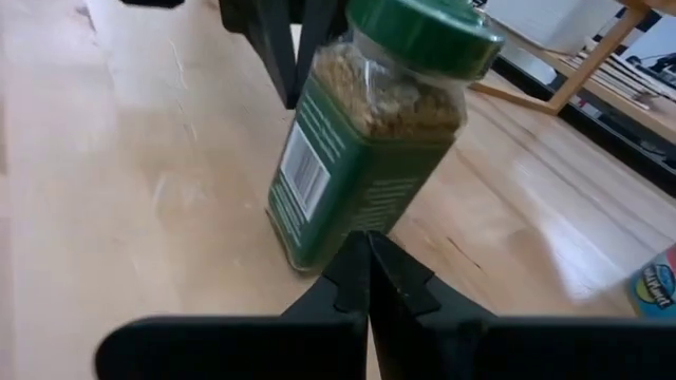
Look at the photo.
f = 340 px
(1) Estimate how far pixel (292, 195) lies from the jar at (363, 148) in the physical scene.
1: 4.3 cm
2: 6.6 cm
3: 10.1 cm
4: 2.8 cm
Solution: 1
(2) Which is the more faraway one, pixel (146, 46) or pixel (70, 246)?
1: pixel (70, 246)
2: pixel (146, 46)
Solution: 2
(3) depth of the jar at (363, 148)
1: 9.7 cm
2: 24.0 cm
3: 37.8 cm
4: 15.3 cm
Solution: 1
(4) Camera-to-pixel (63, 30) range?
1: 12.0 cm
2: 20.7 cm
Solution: 2
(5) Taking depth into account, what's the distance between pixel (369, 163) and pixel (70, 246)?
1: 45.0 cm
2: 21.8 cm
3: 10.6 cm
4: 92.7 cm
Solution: 3
